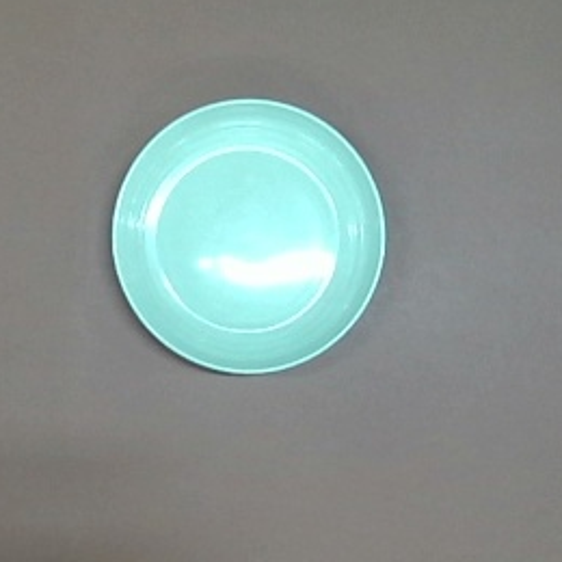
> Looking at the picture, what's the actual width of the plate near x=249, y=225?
19.7 cm
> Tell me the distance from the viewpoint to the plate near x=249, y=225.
62.4 cm
